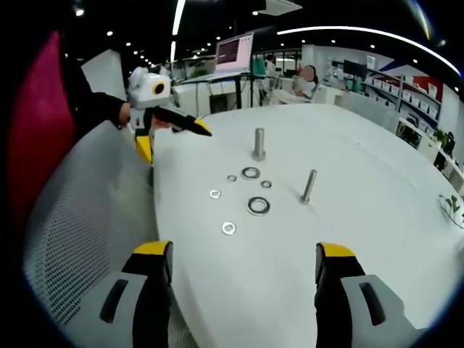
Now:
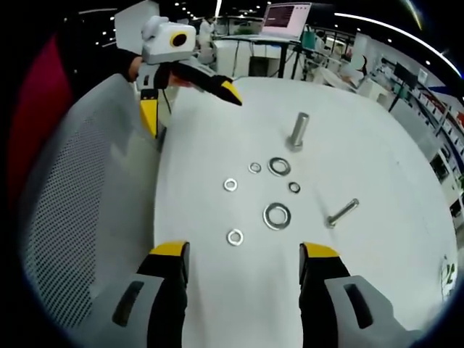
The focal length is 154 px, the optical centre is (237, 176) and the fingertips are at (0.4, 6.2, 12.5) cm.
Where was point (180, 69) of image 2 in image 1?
[161, 113]
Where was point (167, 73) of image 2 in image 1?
[150, 117]
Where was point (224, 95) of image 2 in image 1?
[197, 130]
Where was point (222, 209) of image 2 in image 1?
[213, 211]
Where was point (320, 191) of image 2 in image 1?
[289, 181]
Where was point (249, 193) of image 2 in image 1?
[231, 196]
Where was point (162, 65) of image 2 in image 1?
[147, 110]
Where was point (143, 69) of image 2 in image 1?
[134, 113]
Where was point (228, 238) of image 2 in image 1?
[223, 229]
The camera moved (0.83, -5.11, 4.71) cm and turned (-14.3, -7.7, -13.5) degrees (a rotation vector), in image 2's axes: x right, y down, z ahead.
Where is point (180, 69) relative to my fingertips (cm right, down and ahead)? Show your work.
Same point in image 1: (161, 113)
Lens distortion: too large to triangulate
Estimated depth ≈ 19.3 cm
Right of the camera ≈ -9.1 cm
Down from the camera ≈ -17.2 cm
Offset = (right, down, depth) − fingertips = (-9.1, -17.2, 19.3) − (0.4, 6.2, 12.5) = (-9.5, -23.4, 6.8) cm
Would closing now pinch that exact spot? no
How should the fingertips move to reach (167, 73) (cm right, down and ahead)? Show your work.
Same point in image 1: (150, 117)
Lens distortion: too large to triangulate
Estimated depth ≈ 18.2 cm
Right of the camera ≈ -10.9 cm
Down from the camera ≈ -16.0 cm
Offset = (right, down, depth) − fingertips = (-10.9, -16.0, 18.2) − (0.4, 6.2, 12.5) = (-11.3, -22.2, 5.7) cm
Would closing now pinch that exact spot? no
